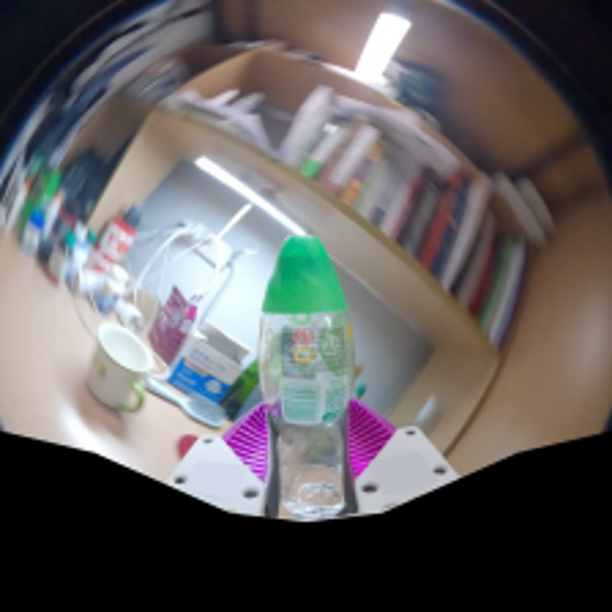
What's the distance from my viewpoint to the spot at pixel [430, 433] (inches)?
It's 16.9 in away.
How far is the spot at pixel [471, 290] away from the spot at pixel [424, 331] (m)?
roughly 0.235 m
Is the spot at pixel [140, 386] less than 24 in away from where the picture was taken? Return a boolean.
true
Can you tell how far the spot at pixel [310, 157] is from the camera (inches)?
15.9 in, roughly.
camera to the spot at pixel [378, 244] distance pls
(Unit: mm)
It's 362 mm away.
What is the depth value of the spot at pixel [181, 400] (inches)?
Maybe 15.3 in.
